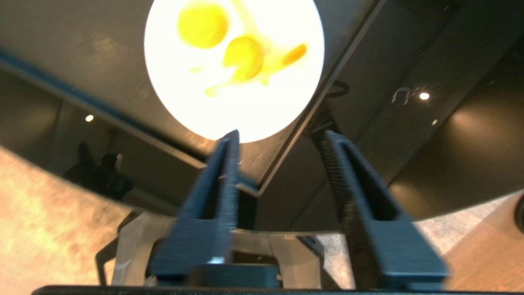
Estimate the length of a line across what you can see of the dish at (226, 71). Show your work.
Real size ≈ 12.7 cm
Edge pixels: (147, 71), (321, 71)
Apparent size = 321 - 147 = 174 px
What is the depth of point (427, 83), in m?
0.216
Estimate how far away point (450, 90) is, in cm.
21.6
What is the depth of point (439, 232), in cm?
78.5
